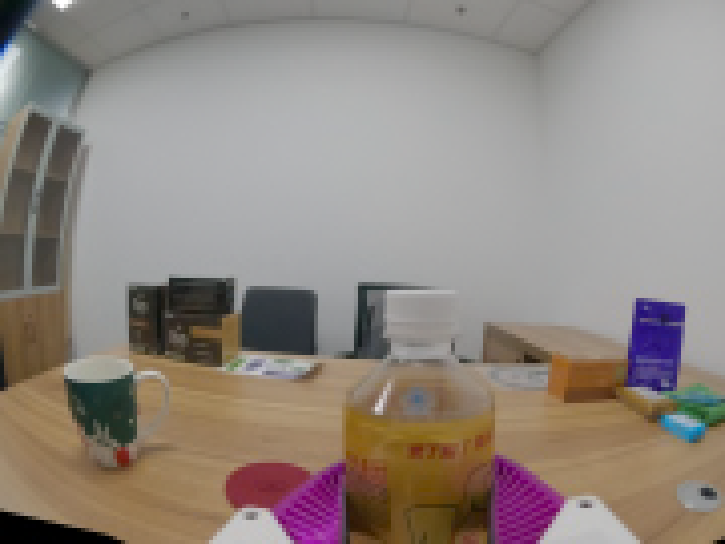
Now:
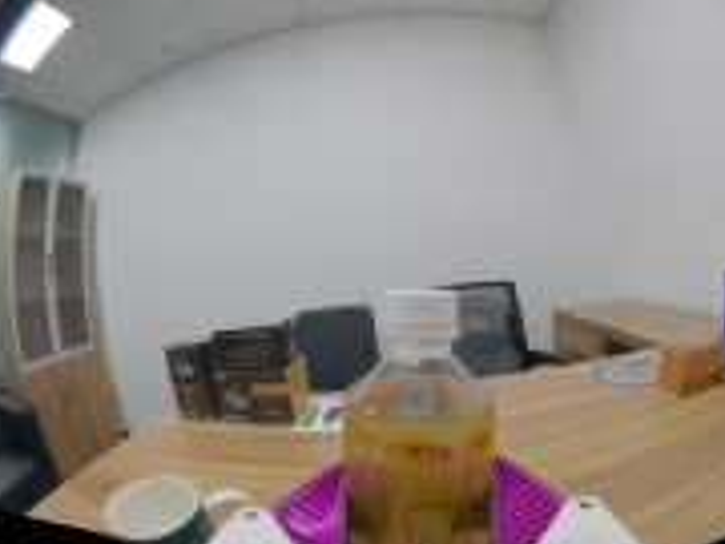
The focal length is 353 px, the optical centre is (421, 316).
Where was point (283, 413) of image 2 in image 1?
[213, 354]
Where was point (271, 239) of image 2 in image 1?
[239, 214]
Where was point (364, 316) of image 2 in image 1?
[309, 300]
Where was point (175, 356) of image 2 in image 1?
[134, 294]
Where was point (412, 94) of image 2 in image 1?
[396, 102]
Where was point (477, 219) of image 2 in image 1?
[431, 228]
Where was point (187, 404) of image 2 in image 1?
[136, 338]
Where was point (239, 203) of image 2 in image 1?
[217, 175]
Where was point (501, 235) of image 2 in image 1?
[451, 247]
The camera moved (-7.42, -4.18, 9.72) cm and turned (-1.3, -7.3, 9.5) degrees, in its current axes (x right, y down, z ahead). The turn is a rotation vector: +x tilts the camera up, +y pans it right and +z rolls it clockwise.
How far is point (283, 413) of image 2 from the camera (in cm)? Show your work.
Same point in image 1: (213, 354)
Lens distortion: too large to triangulate
Estimated depth ≈ 54.1 cm
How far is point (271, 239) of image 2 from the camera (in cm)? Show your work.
Same point in image 1: (239, 214)
Lens distortion: too large to triangulate
Estimated depth ≈ 164.4 cm
